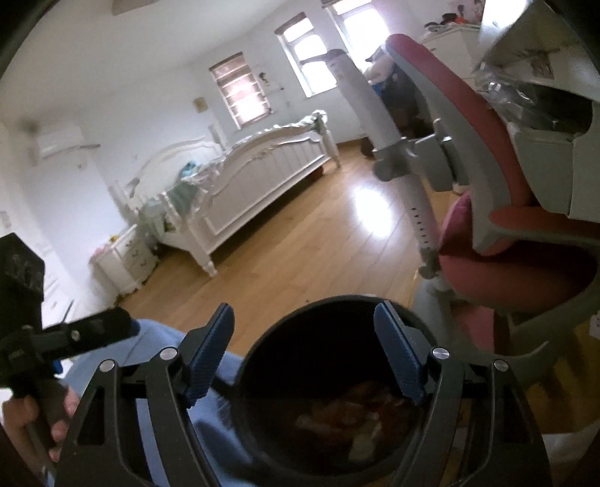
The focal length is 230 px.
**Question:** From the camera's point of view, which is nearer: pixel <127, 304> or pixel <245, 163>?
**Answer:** Pixel <245, 163> is nearer.

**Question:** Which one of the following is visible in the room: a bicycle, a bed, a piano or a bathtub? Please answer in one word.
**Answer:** Bed

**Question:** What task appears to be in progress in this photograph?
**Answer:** A hand-held gripper is being held over an open container, apparently to put something in or take something out.

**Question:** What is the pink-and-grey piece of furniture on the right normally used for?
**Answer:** Sitting at a desk

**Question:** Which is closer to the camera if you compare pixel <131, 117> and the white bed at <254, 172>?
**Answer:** Looks like the white bed at <254, 172>.

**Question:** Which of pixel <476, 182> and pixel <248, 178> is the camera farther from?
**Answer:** That would be pixel <248, 178>.

